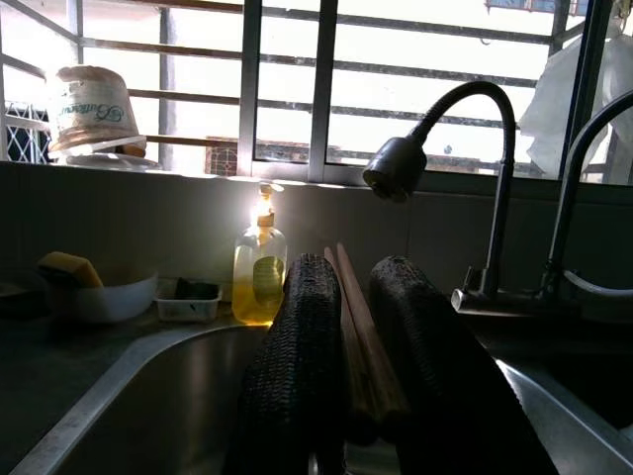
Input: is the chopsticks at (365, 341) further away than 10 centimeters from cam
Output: no
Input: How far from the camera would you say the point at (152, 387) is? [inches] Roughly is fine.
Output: 16 inches
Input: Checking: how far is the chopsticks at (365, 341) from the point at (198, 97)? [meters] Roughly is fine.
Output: 0.87 meters
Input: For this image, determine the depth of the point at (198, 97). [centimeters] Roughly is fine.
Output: 85 centimeters
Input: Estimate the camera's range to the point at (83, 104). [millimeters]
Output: 771 millimeters
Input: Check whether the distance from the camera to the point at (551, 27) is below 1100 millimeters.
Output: yes
